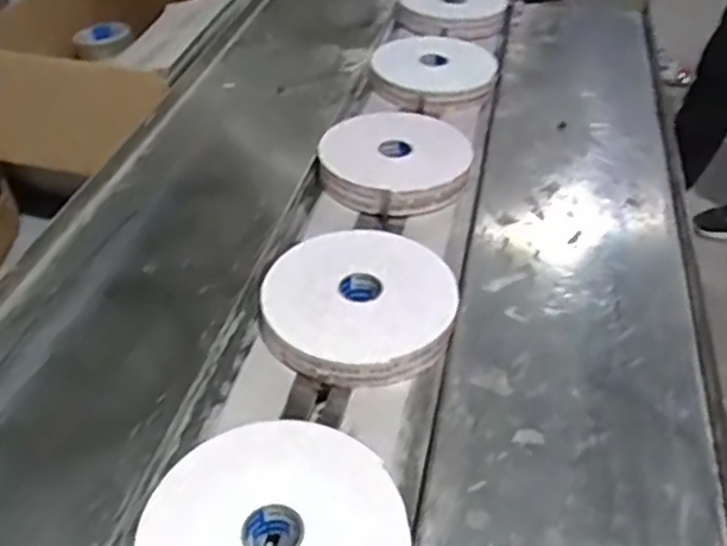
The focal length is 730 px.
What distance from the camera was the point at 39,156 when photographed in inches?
38.26

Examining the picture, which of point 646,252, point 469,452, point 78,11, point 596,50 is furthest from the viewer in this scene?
point 78,11

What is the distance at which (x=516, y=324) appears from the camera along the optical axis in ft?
2.154

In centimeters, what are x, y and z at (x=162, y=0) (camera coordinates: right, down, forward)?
(-31.1, -42.1, 113.5)

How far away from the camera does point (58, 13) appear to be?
115.4 cm

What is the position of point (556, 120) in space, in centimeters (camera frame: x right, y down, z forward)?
(24.7, -19.6, 94.1)

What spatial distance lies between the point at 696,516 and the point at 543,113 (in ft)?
1.882

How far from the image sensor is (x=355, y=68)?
0.993 metres

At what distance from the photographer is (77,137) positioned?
0.944 metres

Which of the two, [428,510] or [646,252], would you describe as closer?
[428,510]

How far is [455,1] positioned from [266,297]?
685mm

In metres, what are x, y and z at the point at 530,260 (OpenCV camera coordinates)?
(0.162, -0.012, 0.712)

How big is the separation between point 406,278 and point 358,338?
0.288 feet

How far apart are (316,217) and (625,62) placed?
0.513 metres

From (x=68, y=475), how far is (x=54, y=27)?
0.873m

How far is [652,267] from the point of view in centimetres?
71.2

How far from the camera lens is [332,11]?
3.701 feet

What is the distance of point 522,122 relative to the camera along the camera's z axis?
937mm

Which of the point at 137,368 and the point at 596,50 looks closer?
the point at 137,368

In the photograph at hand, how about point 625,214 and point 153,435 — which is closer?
point 153,435

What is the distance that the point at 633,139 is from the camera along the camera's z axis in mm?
882

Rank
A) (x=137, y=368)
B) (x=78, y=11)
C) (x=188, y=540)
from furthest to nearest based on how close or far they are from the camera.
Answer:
1. (x=78, y=11)
2. (x=137, y=368)
3. (x=188, y=540)

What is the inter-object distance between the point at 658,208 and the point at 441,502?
43.1cm
